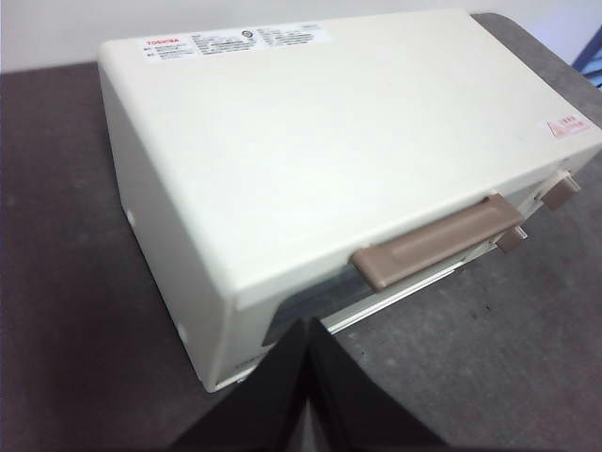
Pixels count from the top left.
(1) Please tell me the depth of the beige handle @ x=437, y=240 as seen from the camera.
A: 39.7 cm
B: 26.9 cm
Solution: B
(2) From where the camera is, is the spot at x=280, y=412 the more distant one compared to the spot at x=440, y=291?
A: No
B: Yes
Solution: A
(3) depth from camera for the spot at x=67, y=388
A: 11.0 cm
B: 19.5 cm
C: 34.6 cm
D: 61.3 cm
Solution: C
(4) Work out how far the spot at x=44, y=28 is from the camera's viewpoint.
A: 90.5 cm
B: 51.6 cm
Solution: B
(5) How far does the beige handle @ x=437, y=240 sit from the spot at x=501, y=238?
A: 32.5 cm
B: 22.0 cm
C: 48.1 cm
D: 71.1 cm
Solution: B
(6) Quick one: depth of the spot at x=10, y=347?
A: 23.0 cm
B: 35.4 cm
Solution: B
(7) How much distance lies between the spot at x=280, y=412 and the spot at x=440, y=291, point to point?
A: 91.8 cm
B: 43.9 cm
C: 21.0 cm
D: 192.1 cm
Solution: B
